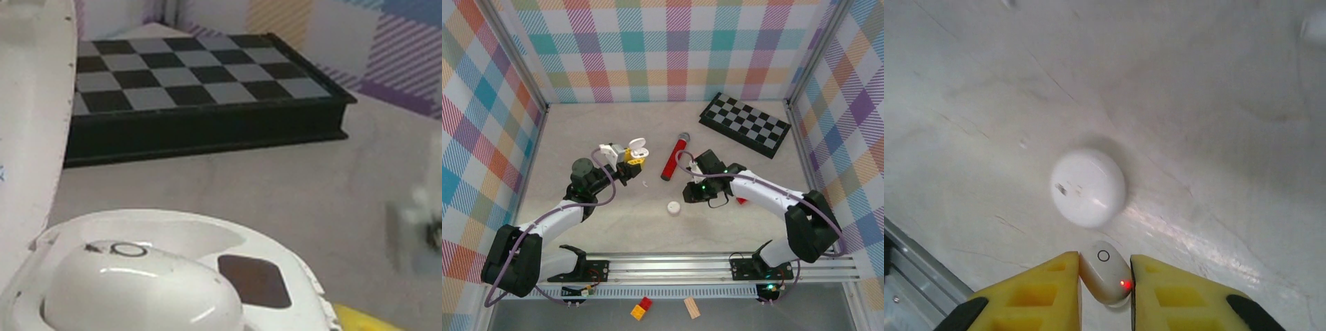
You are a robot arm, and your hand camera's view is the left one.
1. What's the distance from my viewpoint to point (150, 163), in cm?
Roughly 56.3 cm from the viewpoint.
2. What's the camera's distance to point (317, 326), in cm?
Around 7.1 cm.
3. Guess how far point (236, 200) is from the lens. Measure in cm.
Estimated at 53.6 cm.
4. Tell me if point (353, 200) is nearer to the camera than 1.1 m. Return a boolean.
true
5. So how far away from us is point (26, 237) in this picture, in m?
That's 0.093 m.
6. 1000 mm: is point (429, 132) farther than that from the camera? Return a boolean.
false
